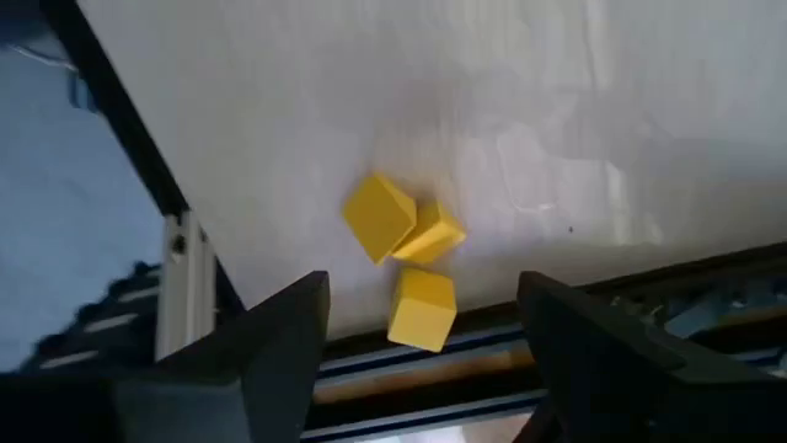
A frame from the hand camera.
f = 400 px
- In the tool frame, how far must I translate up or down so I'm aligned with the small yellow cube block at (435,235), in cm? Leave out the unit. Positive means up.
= -2.5
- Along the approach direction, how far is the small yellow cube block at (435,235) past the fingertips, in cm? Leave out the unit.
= 9.7
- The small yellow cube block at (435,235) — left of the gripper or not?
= Nope
